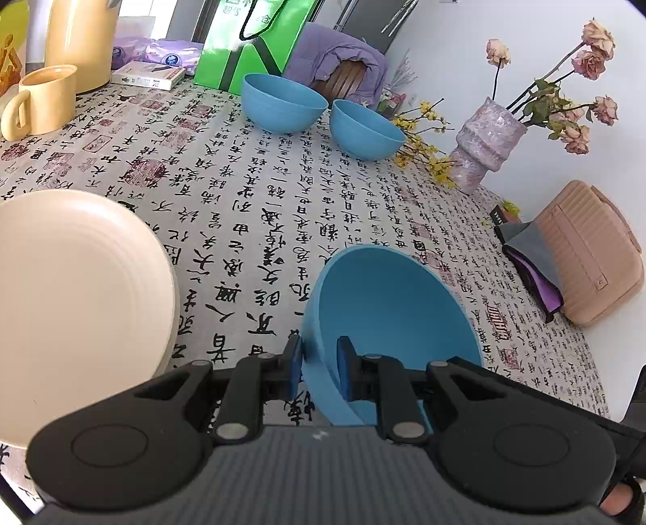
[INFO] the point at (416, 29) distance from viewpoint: 190.7 cm
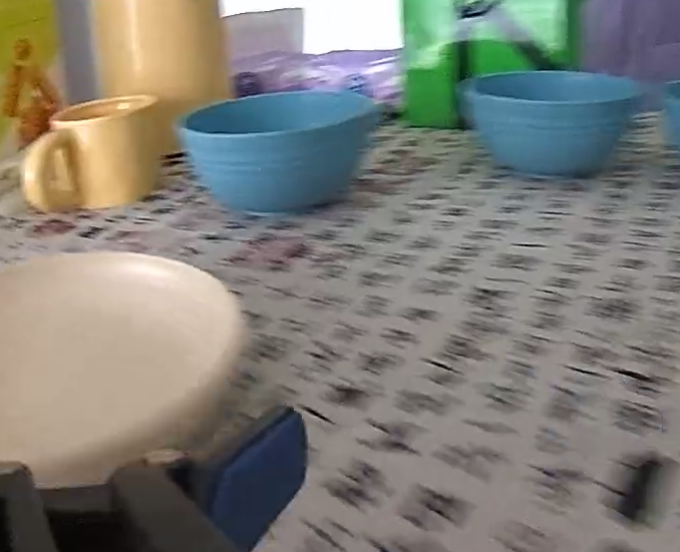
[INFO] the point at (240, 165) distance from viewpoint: 50.7 cm
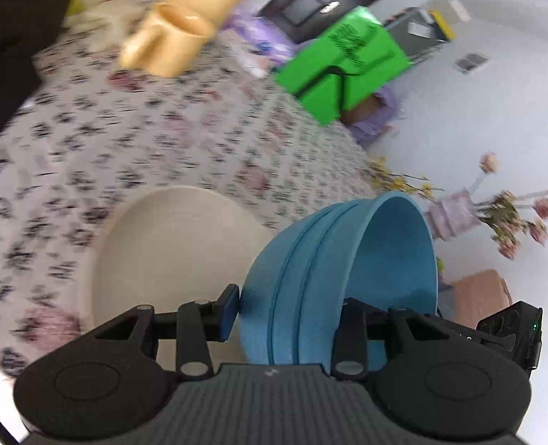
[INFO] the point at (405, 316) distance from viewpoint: 8.7 cm
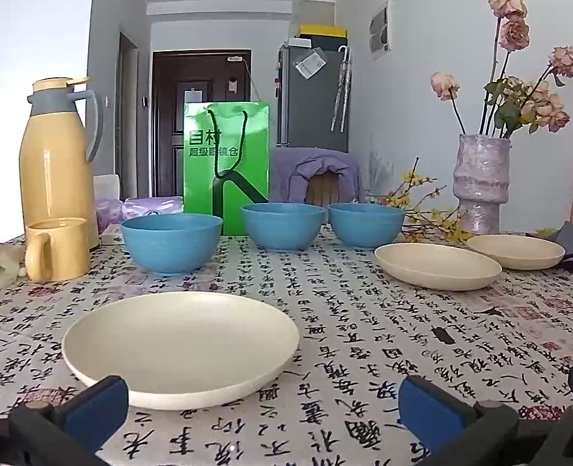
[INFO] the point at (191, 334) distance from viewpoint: 39.8 cm
